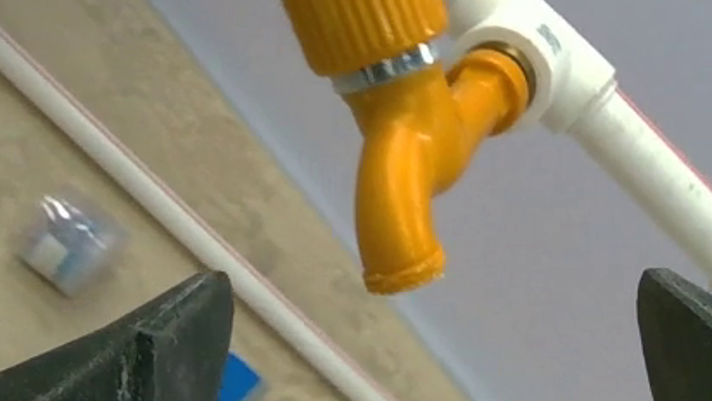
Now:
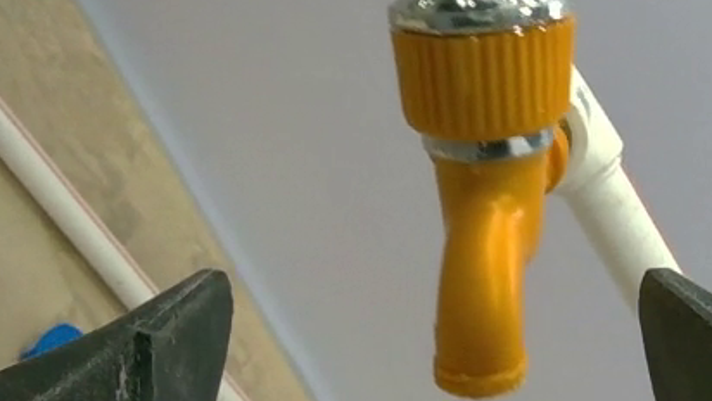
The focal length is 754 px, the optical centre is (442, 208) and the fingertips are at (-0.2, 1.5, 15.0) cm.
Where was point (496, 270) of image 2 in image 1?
[399, 181]
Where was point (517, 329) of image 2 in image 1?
[422, 230]
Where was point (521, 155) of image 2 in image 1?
[402, 75]
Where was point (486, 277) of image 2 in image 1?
[389, 188]
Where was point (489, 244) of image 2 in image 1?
[391, 159]
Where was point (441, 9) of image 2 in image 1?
out of view
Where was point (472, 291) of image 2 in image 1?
[378, 201]
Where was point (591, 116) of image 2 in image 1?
[562, 49]
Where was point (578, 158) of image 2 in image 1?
[547, 86]
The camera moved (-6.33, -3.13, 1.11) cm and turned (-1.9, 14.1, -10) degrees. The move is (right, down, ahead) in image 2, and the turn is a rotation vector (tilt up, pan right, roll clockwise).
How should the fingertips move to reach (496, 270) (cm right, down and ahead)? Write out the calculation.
In image 1: (399, 181)
Lens distortion: small
Without the rotation = (399, 181) rotated by (1.9, -14.1, 10) degrees = (215, 130)
Disparity in x = 215 - 496 = -281 px
Pixels from centre = 215 - 442 = -227 px
Depth = (focal length × move right - pixels from centre × move ahead) / disparity = (754 × (-6.33) - (-227) × 1.11) / (-281) = (-4772.82 - (-251.97)) / (-281) = -4520.85 / (-281) = 16.1 cm
Right of the camera = (x - centre x) × depth / focal length = (496 - 442) × 16.1 / 754 = 1.2 cm
Down from the camera = (y - centre y) × depth / focal length = (270 - 208) × 16.1 / 754 = 1.3 cm
Offset = (right, down, depth) - fingertips = (1.2, 1.3, 16.1) - (-0.2, 1.5, 15.0) = (1.4, -0.2, 1.1) cm
Would the fingertips close on that exact spot? maybe
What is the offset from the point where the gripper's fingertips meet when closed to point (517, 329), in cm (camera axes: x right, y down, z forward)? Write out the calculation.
In image 1: (422, 230)
Lens distortion: small
Without the rotation = (422, 230) rotated by (1.9, -14.1, 10) degrees = (231, 185)
Disparity in x = 231 - 517 = -286 px
Pixels from centre = 231 - 442 = -211 px
Depth = (focal length × move right - pixels from centre × move ahead) / disparity = (754 × (-6.33) - (-211) × 1.11) / (-286) = (-4772.82 - (-234.21)) / (-286) = -4538.61 / (-286) = 15.9 cm
Right of the camera = (x - centre x) × depth / focal length = (517 - 442) × 15.9 / 754 = 1.6 cm
Down from the camera = (y - centre y) × depth / focal length = (329 - 208) × 15.9 / 754 = 2.6 cm
Offset = (right, down, depth) - fingertips = (1.6, 2.6, 15.9) - (-0.2, 1.5, 15.0) = (1.8, 1.1, 0.9) cm
Would the fingertips close on that exact spot? maybe
